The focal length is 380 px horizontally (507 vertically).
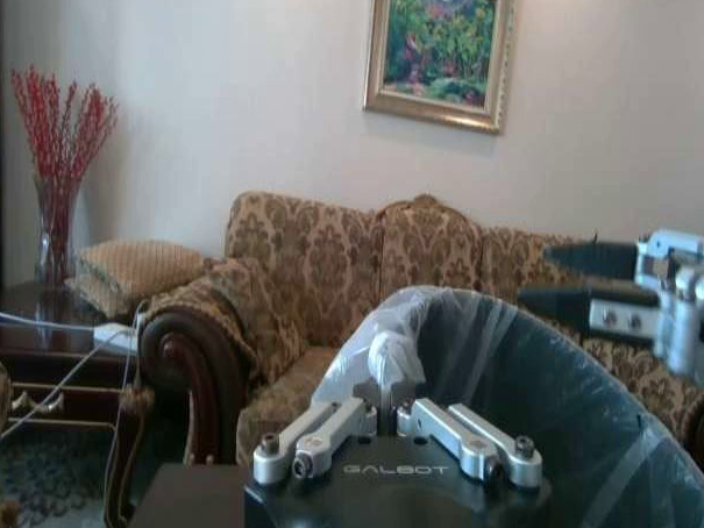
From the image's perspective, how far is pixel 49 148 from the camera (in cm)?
181.5

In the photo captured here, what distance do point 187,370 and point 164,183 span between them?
1126mm

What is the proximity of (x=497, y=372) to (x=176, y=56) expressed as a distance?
2.209 metres

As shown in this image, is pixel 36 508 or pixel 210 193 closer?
pixel 36 508

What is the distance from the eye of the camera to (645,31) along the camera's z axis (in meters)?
2.246

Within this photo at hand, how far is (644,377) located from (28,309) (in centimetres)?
257.9

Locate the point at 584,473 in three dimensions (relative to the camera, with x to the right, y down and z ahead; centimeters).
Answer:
(16.7, 11.3, 26.3)

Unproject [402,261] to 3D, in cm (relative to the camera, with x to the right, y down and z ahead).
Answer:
(25.3, -1.3, 191.1)

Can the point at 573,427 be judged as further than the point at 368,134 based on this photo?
No

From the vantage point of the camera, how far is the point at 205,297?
1345 millimetres

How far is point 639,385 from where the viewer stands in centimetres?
158.9

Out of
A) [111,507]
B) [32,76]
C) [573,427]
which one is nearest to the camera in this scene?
[573,427]

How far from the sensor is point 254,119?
208.8cm

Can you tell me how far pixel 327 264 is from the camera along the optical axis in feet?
6.062

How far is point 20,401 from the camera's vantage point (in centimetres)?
128.6

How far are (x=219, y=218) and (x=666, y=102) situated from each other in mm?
2757

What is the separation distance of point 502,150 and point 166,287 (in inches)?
73.85

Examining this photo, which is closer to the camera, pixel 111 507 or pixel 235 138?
pixel 111 507

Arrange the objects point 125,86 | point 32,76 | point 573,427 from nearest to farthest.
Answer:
point 573,427 < point 32,76 < point 125,86

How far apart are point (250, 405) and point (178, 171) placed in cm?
123.4

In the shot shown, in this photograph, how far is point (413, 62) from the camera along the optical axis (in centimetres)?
212.9

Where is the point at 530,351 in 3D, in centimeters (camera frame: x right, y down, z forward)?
(14.1, 5.2, 29.5)

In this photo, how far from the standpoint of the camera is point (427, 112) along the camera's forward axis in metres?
2.167
